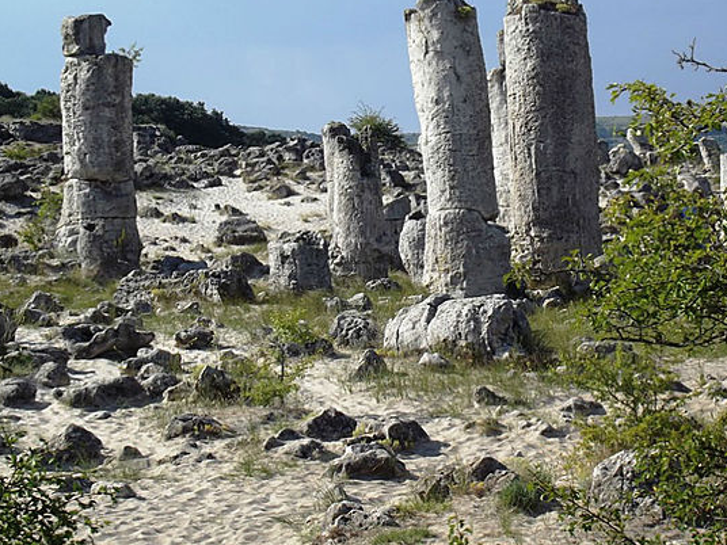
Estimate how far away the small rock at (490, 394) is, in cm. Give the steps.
Edge pixels: (472, 398), (507, 398)
True size ≈ 29.2 cm
Size in pixels = 507 - 472 = 35 px
Focal length ≈ 1020 px
Distance = focal length × true size / size in pixels = 1020 × 29.2 / 35 = 851.0 cm
